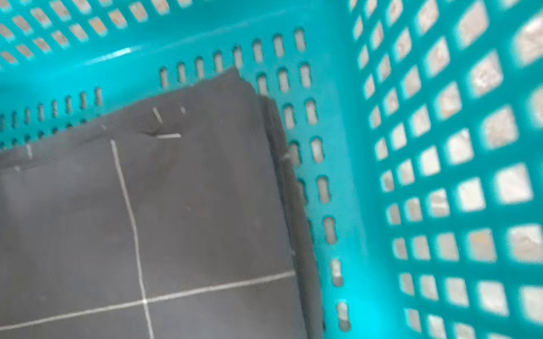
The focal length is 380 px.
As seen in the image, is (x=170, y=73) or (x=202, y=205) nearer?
(x=202, y=205)

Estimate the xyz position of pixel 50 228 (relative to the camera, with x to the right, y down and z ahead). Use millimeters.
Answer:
(-98, 24, 154)

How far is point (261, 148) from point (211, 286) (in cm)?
5.5

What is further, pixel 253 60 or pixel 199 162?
pixel 253 60

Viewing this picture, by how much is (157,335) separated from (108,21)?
13.5 centimetres

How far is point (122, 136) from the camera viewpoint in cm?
15.6

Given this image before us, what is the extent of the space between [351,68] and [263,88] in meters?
0.038

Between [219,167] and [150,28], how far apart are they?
7.8 cm

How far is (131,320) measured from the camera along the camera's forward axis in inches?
5.79

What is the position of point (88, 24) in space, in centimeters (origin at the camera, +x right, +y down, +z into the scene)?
(-8.8, -6.5, 17.4)

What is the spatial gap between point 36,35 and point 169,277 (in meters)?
0.128

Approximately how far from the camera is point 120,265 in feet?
0.496

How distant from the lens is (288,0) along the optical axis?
7.24 inches

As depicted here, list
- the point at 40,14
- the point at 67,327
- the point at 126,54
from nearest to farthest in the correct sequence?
the point at 67,327 < the point at 40,14 < the point at 126,54

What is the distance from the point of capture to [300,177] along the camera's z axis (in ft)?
0.590

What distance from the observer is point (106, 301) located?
0.488 feet

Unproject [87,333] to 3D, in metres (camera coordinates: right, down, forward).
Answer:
(-0.077, 0.064, 0.147)

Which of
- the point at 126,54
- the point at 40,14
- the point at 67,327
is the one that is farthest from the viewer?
the point at 126,54

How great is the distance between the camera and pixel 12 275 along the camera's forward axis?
15.2cm

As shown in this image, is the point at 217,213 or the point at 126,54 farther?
the point at 126,54

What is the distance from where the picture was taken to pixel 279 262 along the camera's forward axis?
0.153m

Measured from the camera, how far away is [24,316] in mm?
150

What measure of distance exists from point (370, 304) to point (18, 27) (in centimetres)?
19.9
